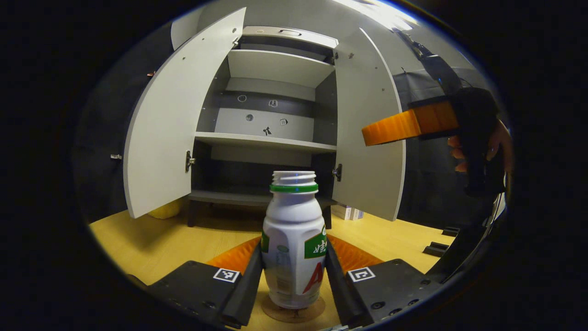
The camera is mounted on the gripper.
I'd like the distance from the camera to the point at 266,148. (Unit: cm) 58.0 cm
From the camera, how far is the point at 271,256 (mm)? 97 mm
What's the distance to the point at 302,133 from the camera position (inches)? 29.2 in
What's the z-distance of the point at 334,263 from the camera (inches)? 3.4 in
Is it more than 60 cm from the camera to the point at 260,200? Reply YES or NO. NO
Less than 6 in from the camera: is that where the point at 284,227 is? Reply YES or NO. YES
